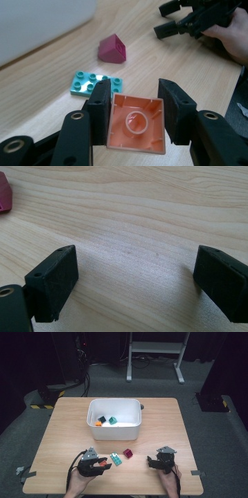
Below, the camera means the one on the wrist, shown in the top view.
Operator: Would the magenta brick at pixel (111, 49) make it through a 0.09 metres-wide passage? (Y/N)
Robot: Y
